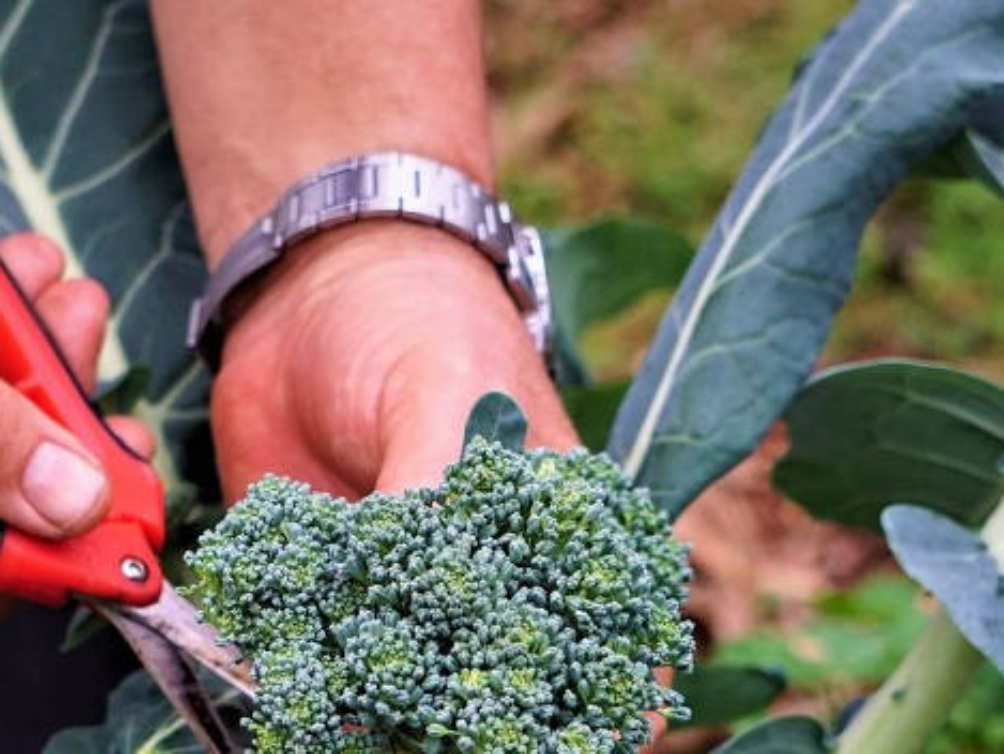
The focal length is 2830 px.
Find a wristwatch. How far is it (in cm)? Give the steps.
Position in the image: (382, 200)
Opposite edges: (223, 255), (536, 230)
Size in pixels = √((536 − 223)² + (255 − 230)²) = 314 px
True size ≈ 7.5 cm
Distance from the camera = focal length × true size ÷ size in pixels = 2830 × 7.5 ÷ 314 = 67.6 cm
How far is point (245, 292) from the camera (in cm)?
69.7
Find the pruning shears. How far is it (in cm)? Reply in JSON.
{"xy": [99, 549], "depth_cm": 63.8}
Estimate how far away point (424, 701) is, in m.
0.532
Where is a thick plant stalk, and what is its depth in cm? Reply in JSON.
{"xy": [945, 643], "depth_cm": 67.9}
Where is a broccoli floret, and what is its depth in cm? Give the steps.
Position in the image: (459, 630)
Opposite edges: (198, 605), (690, 647)
Size in pixels = √((690 − 198)² + (647 − 605)²) = 494 px
True size ≈ 9.5 cm
Distance from the camera = focal length × true size ÷ size in pixels = 2830 × 9.5 ÷ 494 = 54.4 cm
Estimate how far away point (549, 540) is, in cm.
54.7
